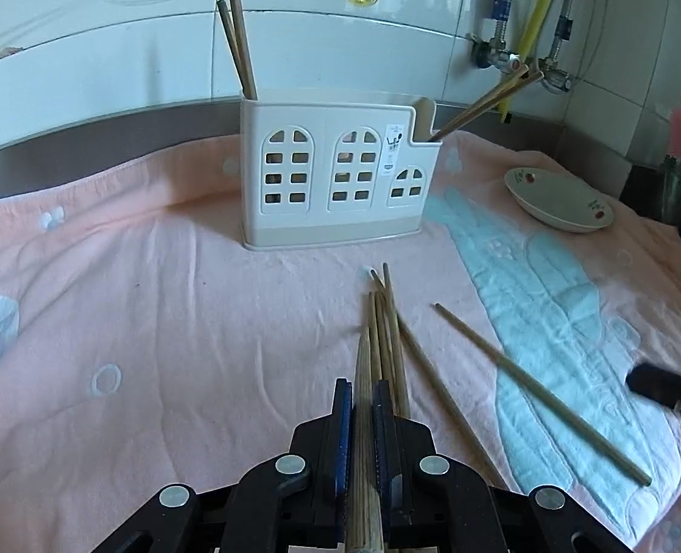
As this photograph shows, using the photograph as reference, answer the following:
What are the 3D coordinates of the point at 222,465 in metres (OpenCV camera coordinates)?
(-0.069, 0.106, 0.187)

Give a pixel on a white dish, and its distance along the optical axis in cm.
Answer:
(557, 201), 52.2 cm

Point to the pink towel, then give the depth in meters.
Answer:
(146, 329), 0.258 meters

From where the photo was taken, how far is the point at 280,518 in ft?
0.200

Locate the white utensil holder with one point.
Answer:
(337,176)

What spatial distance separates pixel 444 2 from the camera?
406 mm

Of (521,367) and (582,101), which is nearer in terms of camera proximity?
(521,367)

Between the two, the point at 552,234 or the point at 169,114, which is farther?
the point at 552,234

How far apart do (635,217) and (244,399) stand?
0.600m

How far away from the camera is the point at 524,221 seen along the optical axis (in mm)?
476

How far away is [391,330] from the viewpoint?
0.927 feet

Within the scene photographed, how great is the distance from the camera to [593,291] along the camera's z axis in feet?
1.174

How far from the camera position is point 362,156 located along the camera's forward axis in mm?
322

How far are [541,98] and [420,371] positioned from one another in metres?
0.597

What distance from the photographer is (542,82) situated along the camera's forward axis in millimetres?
503

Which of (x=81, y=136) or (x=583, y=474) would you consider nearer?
(x=583, y=474)

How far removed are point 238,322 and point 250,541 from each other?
0.766 ft

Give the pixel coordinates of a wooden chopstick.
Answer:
[362, 450]

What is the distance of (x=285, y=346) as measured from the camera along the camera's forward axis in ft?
0.862

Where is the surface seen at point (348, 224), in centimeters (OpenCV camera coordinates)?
(0.8, -5.1, 36.5)

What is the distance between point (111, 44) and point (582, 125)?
78.5 centimetres
